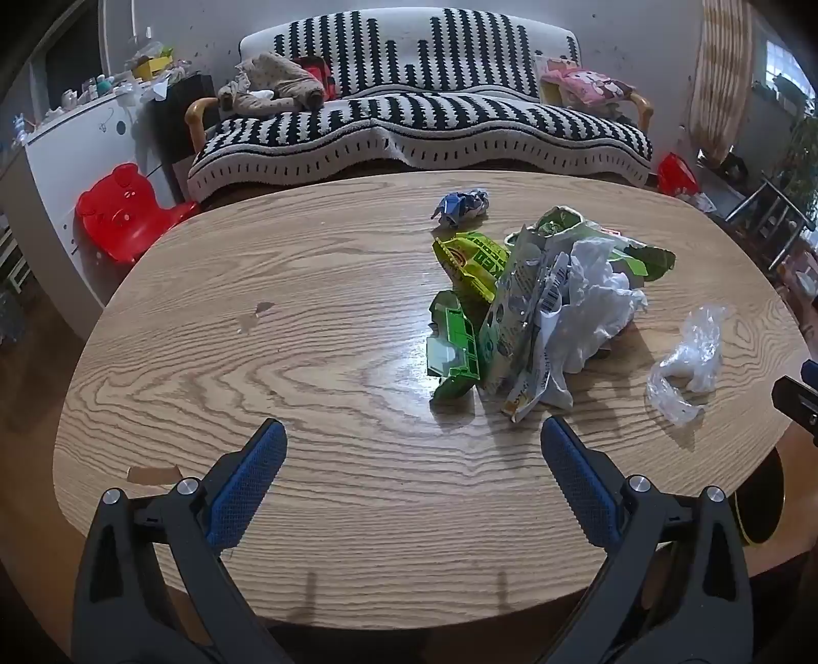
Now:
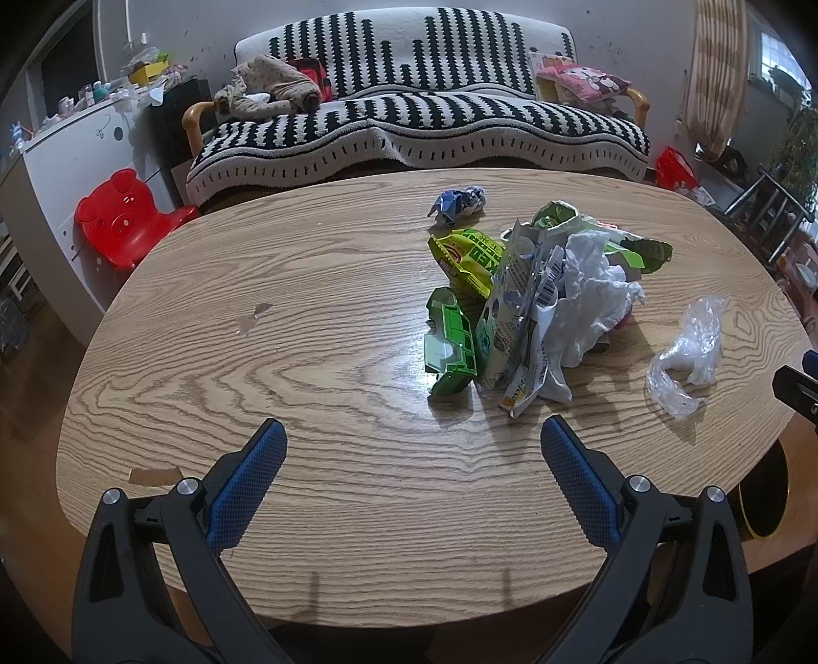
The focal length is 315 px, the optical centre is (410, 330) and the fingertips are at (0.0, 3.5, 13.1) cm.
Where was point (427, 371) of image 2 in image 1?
[430, 375]
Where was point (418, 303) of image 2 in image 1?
[421, 305]
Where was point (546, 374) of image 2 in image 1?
[548, 379]
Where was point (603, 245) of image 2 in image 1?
[608, 253]
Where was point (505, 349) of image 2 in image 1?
[509, 354]
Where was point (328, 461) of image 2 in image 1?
[330, 463]
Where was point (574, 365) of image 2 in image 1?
[576, 371]
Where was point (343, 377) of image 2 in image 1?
[345, 378]
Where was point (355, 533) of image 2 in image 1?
[356, 536]
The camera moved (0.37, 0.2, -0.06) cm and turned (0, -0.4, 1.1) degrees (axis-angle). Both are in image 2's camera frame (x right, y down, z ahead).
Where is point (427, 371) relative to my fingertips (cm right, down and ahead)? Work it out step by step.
Same point in image 1: (430, 375)
Lens distortion: small
With the camera's turn undone = (430, 375) rotated by (0, 0.4, -1.1) degrees = (433, 375)
Disparity in x = 433 - 427 = 6 px, too small to triangulate
Depth: about 22.2 cm
Right of the camera = (x - centre x) * depth / focal length = (427 - 410) * 22.2 / 315 = 1.2 cm
Down from the camera = (y - centre y) * depth / focal length = (371 - 330) * 22.2 / 315 = 2.9 cm
Offset = (right, down, depth) - fingertips = (1.2, 2.9, 22.2) - (0.0, 3.5, 13.1) = (1.2, -0.6, 9.1) cm
Between the fingers? no
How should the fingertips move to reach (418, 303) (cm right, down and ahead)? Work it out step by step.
Same point in image 1: (421, 305)
Lens distortion: small
With the camera's turn undone = (421, 305) rotated by (0, 0.4, -1.1) degrees = (423, 305)
Disparity in x = 423 - 418 = 5 px, too small to triangulate
Depth: about 26.7 cm
Right of the camera = (x - centre x) * depth / focal length = (418 - 410) * 26.7 / 315 = 0.7 cm
Down from the camera = (y - centre y) * depth / focal length = (303 - 330) * 26.7 / 315 = -2.3 cm
Offset = (right, down, depth) - fingertips = (0.7, -2.3, 26.7) - (0.0, 3.5, 13.1) = (0.7, -5.8, 13.6) cm
Between the fingers? no
